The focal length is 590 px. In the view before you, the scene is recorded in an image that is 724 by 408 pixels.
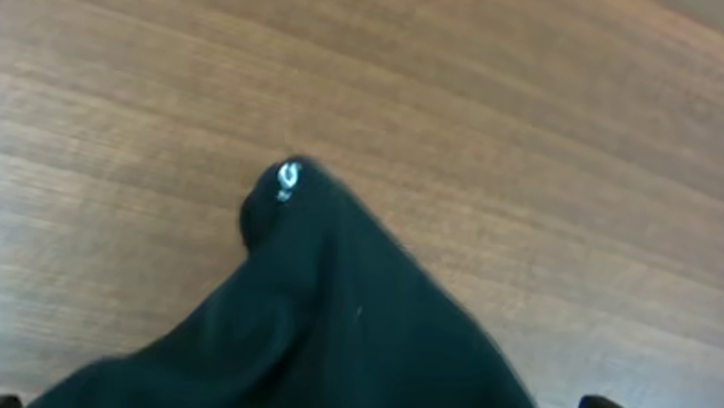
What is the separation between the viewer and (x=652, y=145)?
11.09 inches

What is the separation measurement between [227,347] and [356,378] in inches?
1.67

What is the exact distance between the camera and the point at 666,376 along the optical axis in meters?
0.25

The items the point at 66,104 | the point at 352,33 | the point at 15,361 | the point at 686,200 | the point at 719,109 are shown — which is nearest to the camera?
the point at 15,361

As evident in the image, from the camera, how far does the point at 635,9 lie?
301mm

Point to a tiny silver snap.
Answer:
[287, 176]

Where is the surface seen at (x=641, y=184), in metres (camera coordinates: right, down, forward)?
(0.123, -0.009, 0.272)

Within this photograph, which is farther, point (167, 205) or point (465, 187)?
point (465, 187)

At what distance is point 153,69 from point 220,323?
0.09 m

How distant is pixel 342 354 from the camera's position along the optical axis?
0.19 metres

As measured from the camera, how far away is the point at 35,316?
16.4 cm

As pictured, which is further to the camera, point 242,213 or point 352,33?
point 352,33

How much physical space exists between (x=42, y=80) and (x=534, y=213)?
189 millimetres

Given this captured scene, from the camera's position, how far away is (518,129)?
0.831 ft

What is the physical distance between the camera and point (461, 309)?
21.8cm

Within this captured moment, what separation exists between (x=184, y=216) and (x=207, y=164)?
0.066 feet

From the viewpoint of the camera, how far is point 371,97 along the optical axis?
22.9 centimetres

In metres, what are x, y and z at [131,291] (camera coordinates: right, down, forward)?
(-0.072, 0.027, 0.177)
